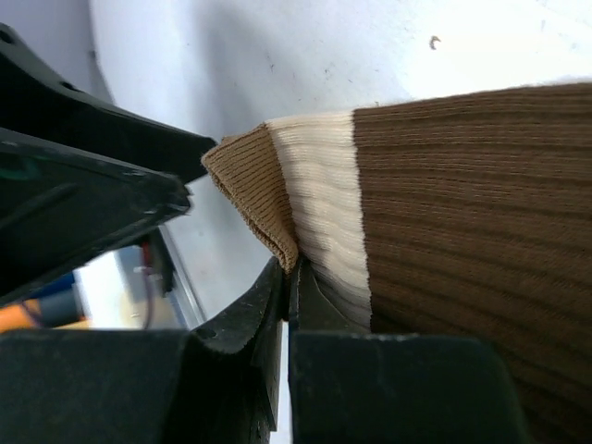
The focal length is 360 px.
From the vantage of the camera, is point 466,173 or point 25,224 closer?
point 466,173

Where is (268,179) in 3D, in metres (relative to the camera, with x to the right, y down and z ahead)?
(-0.013, -0.015, 0.136)

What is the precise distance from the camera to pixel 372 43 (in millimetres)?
100

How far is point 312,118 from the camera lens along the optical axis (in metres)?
0.118

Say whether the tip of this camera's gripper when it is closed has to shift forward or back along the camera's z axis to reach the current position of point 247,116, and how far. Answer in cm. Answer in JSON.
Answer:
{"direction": "forward", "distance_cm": 2.2}

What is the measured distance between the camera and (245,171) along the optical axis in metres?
0.132

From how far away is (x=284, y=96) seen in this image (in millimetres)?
141

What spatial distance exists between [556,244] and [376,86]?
0.061m

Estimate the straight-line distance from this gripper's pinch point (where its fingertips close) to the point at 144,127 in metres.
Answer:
0.090

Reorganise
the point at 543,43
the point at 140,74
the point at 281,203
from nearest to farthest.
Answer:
1. the point at 543,43
2. the point at 281,203
3. the point at 140,74

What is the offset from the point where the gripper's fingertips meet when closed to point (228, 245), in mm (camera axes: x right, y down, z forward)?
(-43, -2, 83)

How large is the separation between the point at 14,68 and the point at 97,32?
1.289 ft

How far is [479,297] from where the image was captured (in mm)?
82

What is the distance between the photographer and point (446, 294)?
0.292ft

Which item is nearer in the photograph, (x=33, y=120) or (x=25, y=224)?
(x=25, y=224)

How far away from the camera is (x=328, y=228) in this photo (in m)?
0.121

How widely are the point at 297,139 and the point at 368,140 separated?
35mm

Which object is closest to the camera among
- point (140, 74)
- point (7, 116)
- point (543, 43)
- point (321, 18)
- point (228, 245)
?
point (543, 43)

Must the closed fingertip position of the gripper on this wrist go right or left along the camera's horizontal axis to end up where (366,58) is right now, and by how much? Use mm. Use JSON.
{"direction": "right", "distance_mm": 23}

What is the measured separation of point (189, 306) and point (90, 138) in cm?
22.2

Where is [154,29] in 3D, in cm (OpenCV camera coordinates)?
(-10.8, -13.8, 26.1)

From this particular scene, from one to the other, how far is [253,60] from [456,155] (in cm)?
10.7

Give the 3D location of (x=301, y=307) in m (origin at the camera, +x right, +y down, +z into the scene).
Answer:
(-0.001, 0.022, 0.091)

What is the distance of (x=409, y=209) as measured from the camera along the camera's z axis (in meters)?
0.092

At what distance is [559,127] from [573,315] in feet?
0.116

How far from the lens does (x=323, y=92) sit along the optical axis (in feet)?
0.399

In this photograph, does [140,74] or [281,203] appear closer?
[281,203]
